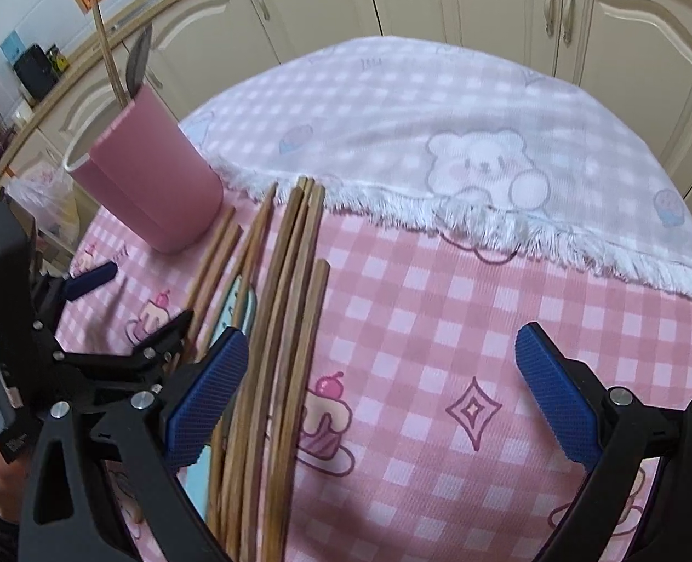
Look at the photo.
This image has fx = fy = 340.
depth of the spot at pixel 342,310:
18.2 cm.
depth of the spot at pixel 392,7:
89.2 cm.
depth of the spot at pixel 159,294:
23.0 cm.
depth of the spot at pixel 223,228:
23.2 cm.
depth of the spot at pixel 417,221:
18.5 cm.
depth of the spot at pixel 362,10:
97.2 cm.
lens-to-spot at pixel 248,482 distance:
15.5 cm.
